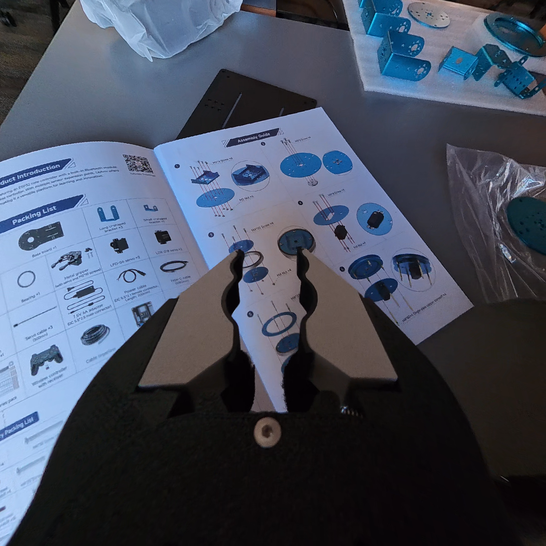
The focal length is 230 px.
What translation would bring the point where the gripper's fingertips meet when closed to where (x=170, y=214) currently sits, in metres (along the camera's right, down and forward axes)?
(-0.091, -0.038, 0.052)

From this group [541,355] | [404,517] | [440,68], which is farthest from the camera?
[440,68]

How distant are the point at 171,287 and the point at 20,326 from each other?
0.10m

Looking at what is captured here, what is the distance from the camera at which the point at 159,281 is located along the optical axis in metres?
0.17

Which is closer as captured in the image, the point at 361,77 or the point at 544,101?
the point at 361,77

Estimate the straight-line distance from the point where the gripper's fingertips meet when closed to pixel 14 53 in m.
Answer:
2.18

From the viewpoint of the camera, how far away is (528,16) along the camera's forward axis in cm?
227.2

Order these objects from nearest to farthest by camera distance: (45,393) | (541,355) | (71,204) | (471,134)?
1. (45,393)
2. (71,204)
3. (541,355)
4. (471,134)

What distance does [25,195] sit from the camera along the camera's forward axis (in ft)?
0.58

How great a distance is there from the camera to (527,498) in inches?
6.69

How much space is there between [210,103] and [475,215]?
0.33 metres

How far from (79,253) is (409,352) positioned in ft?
0.69

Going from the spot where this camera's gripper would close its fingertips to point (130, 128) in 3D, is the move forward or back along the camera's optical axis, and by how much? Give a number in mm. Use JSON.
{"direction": "forward", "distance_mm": 90}

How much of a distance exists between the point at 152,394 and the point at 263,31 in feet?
1.56

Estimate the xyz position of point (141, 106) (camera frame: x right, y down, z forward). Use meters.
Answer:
(-0.147, -0.186, 0.255)

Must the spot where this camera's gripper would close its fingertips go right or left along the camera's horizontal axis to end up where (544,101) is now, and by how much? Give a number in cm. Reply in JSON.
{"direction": "right", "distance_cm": 43.0}

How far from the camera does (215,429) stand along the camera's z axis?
0.05 m

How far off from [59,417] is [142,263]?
0.342 feet

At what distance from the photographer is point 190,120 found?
25.7 cm

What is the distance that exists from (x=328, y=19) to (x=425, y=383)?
1.785 feet

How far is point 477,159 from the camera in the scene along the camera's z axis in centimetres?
26.4

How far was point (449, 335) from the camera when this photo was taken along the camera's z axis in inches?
8.19

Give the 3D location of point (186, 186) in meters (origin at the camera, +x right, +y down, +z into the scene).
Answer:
(-0.084, -0.084, 0.222)

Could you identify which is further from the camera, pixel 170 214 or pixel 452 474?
pixel 170 214

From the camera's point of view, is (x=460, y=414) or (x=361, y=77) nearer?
(x=460, y=414)

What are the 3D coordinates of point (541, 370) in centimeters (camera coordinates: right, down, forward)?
(24.3, 8.8, 20.7)

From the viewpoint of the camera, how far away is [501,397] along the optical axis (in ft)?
0.64
